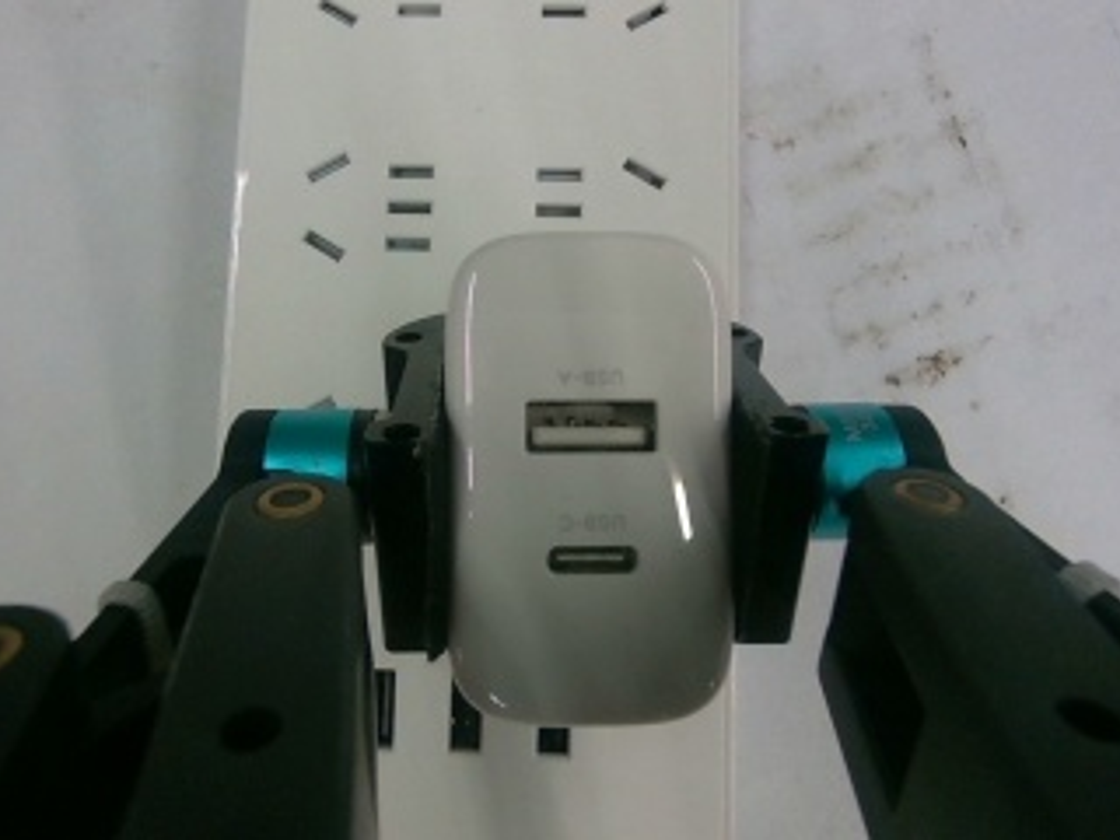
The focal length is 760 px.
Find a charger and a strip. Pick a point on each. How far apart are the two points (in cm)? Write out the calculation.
Charger: pixel (593, 477), depth ≈ 9.3 cm
Strip: pixel (292, 106), depth ≈ 13.1 cm
Offset across the image ≈ 7.7 cm
Depth offset = 13.1 - 9.3 = 3.8 cm
Straight-line distance = √(offset across the image² + depth offset²) = √(7.7² + 3.8²) = 8.6 cm
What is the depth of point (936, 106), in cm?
15.9
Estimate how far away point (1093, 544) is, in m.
0.150
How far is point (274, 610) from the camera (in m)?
0.061
